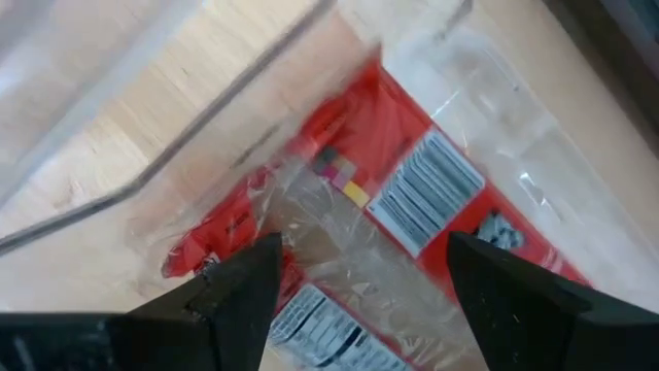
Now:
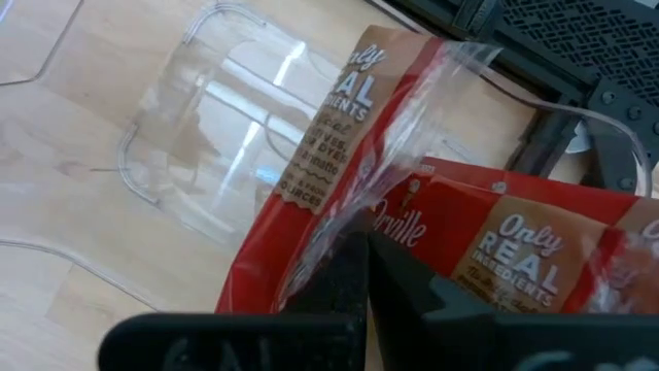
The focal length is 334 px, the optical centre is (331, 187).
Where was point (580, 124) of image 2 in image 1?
out of view
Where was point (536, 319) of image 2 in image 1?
on the gripper
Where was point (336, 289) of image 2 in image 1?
on the gripper
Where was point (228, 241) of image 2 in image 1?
out of view
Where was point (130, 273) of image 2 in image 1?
out of view
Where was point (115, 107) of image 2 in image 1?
[204, 191]
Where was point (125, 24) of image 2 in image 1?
[283, 39]
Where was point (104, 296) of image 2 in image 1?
out of view
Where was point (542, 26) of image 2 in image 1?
out of view
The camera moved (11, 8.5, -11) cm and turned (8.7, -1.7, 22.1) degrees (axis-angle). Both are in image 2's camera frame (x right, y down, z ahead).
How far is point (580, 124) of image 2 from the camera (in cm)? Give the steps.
Same point in image 1: out of view, so can't triangulate
Depth ≈ 20.5 cm
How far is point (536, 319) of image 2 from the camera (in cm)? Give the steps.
Same point in image 1: it moves with the camera, so can't triangulate
Depth ≈ 3.5 cm
